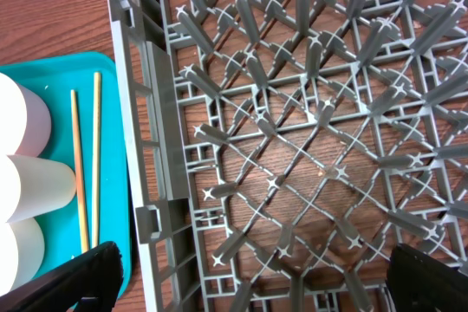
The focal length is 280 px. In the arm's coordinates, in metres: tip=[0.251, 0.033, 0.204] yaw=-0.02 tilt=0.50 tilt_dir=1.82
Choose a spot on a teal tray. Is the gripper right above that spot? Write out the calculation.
Teal tray: pixel (55, 74)
Spot straight below the gripper: (283, 197)
Error right in the image ≈ -0.298 m
Error up in the image ≈ 0.151 m
Image right, in the arm's axes = (cos(yaw), sin(yaw)) = (cos(-0.02), sin(-0.02)) = (1.000, -0.020)
Image up, in the arm's axes = (-sin(yaw), cos(yaw)) = (0.020, 1.000)
Move = error right × image right + error up × image up = -0.298 × (1.000, -0.020) + 0.151 × (0.020, 1.000) = (-0.295, 0.157) m
Target = tip + move = (0.251, 0.033) + (-0.295, 0.157) = (-0.044, 0.190) m
Length of the move = √((-0.295)² + 0.157²) = 0.334 m
Lined up (within 0.02 m)? 0.334 ≥ 0.02, so no
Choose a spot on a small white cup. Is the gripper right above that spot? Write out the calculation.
Small white cup: pixel (15, 116)
Spot straight below the gripper: (283, 197)
Error right in the image ≈ -0.300 m
Error up in the image ≈ 0.087 m
Image right, in the arm's axes = (cos(yaw), sin(yaw)) = (cos(-0.02), sin(-0.02)) = (1.000, -0.020)
Image up, in the arm's axes = (-sin(yaw), cos(yaw)) = (0.020, 1.000)
Move = error right × image right + error up × image up = -0.300 × (1.000, -0.020) + 0.087 × (0.020, 1.000) = (-0.298, 0.093) m
Target = tip + move = (0.251, 0.033) + (-0.298, 0.093) = (-0.047, 0.126) m
Length of the move = √((-0.298)² + 0.093²) = 0.312 m
Lined up (within 0.02 m)? 0.312 ≥ 0.02, so no
